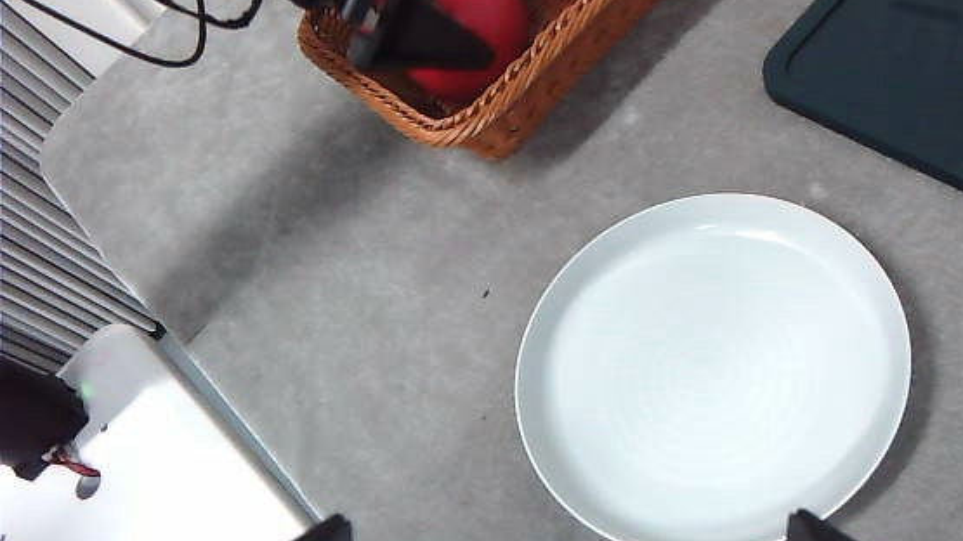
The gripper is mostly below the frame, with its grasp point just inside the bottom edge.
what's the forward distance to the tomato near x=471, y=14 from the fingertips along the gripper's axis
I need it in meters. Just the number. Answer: 0.384
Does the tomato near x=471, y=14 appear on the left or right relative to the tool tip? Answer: left
